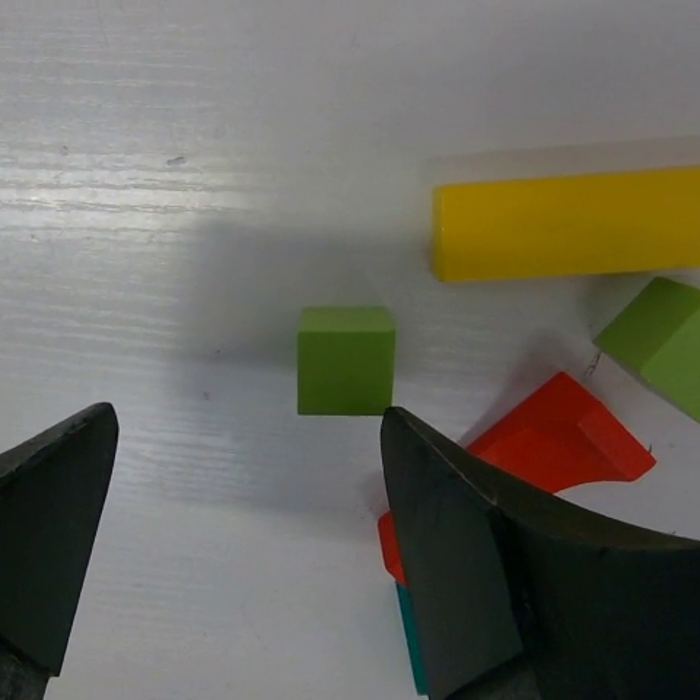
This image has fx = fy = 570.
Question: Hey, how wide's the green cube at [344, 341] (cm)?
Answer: Roughly 2.5 cm

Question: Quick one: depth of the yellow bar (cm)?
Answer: Roughly 14.6 cm

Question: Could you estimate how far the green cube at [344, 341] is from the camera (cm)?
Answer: Roughly 14.9 cm

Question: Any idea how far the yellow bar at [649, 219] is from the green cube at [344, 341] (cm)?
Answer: Roughly 8.4 cm

